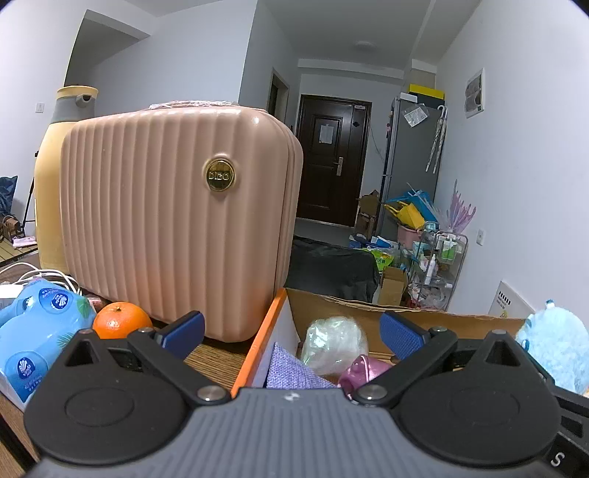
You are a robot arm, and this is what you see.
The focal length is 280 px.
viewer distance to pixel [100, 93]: 8 feet
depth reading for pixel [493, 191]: 4 feet
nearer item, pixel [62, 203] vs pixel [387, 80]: Pixel [62, 203]
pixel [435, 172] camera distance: 8 feet
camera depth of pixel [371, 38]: 8 feet
